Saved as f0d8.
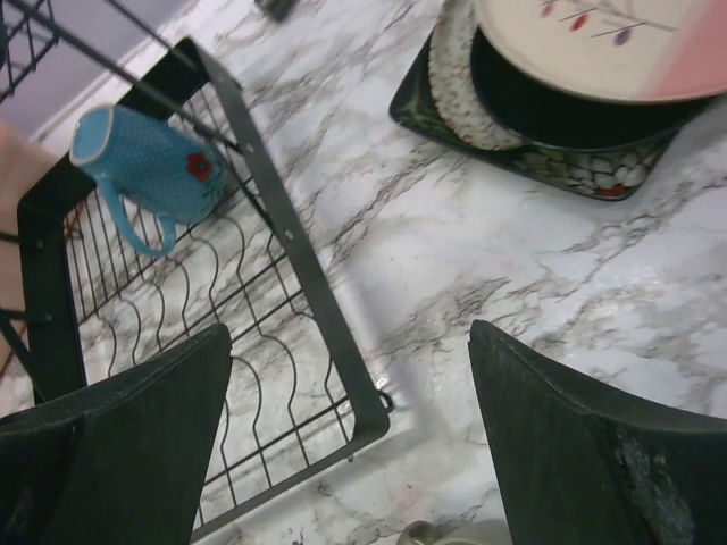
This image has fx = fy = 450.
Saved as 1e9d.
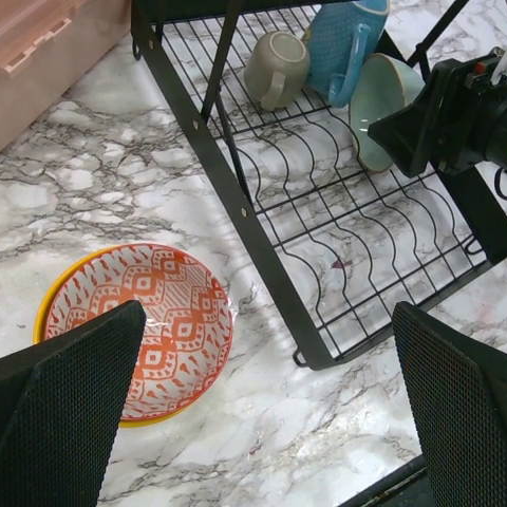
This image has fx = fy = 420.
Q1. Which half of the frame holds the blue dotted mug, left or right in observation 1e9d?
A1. right

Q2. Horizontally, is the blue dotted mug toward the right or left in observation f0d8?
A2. left

